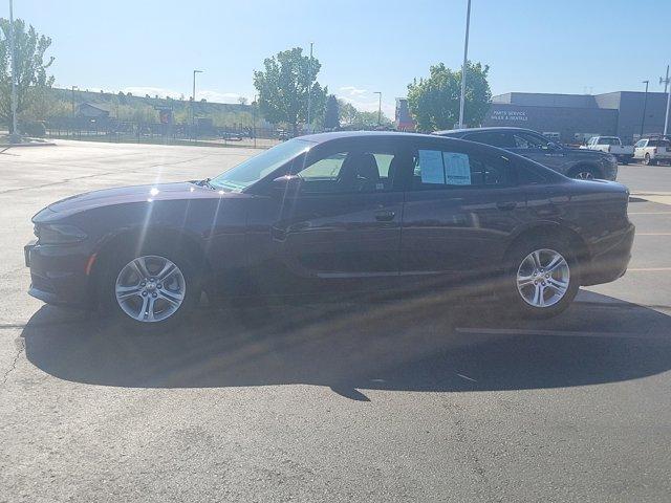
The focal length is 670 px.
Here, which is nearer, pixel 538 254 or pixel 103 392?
pixel 103 392

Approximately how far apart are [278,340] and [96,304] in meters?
1.44

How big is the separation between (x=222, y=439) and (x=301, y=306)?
281 cm

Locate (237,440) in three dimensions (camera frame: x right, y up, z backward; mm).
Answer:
(-536, -1035, -3674)

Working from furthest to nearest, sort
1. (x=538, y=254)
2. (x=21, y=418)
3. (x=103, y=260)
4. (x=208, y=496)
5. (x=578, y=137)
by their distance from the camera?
(x=578, y=137) > (x=538, y=254) > (x=103, y=260) > (x=21, y=418) > (x=208, y=496)

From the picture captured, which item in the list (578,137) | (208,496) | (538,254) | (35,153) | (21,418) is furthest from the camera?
(578,137)

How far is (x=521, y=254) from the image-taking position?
6113 millimetres

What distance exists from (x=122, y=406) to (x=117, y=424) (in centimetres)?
26

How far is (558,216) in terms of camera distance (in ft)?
20.2

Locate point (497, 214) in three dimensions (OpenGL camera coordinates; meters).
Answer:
(1.45, 0.33, -6.00)

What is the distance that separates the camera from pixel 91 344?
511 centimetres

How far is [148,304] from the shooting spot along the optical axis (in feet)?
17.3

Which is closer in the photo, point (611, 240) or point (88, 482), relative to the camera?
point (88, 482)

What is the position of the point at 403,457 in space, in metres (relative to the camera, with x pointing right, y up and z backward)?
(0.36, -1.09, -3.56)

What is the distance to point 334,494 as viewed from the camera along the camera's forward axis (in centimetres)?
317

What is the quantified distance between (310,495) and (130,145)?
162 ft

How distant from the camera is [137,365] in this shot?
4.74m

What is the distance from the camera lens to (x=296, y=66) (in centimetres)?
6650

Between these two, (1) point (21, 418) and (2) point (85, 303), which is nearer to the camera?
(1) point (21, 418)

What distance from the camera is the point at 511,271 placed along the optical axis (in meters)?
6.11

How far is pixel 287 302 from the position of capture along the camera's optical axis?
564cm

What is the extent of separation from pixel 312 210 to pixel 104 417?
7.75ft

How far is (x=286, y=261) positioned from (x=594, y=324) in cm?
298
